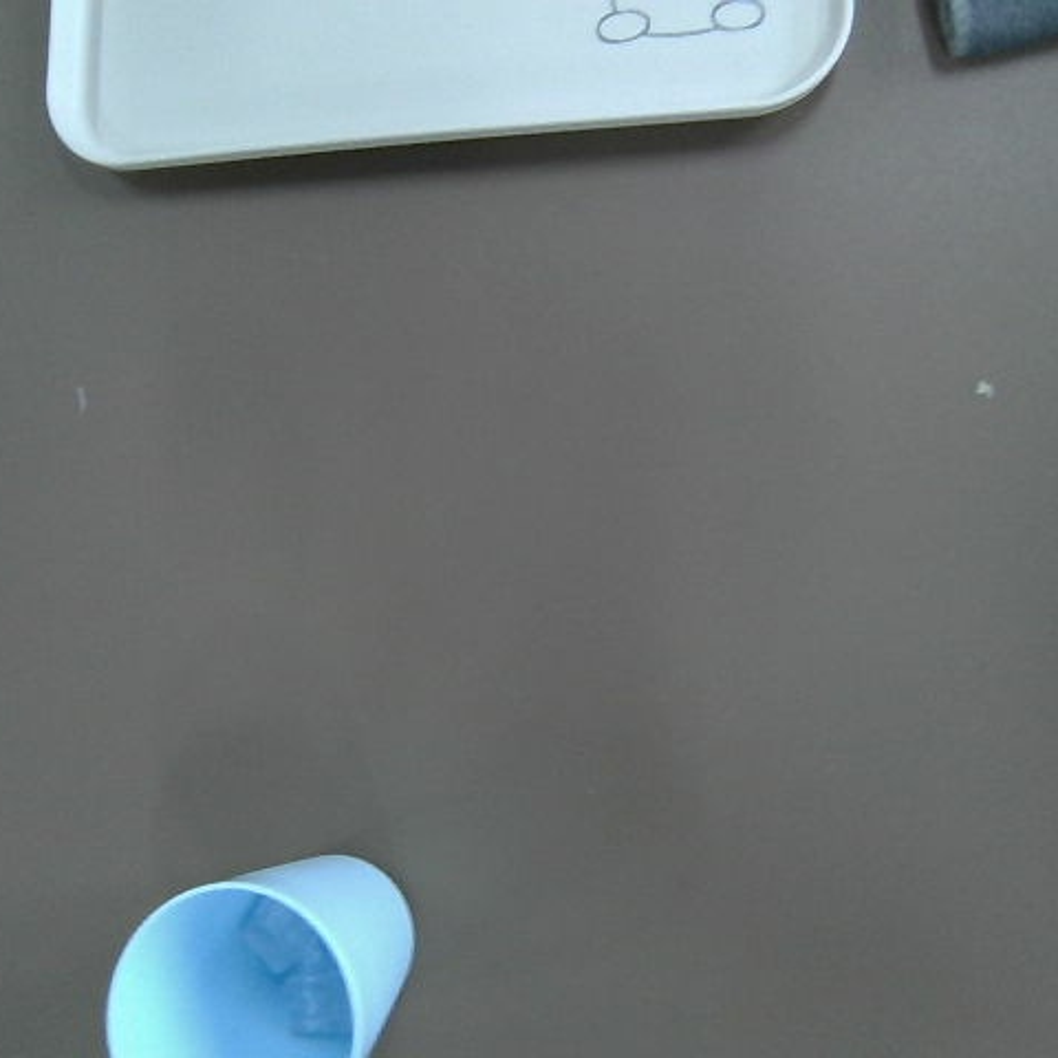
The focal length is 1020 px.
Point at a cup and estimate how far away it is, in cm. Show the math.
Location: (258, 970)
Edge pixels: (120, 956), (413, 956)
Size in pixels = 413 - 120 = 293 px
Physical size: about 9.4 cm
Distance = focal length * physical size / size in pixels = 1020 * 9.4 / 293 = 32.7 cm
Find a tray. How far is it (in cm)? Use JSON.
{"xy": [444, 102], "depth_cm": 38.2}
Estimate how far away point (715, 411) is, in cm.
35.5
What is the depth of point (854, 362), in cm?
34.8
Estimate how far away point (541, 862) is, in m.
0.352
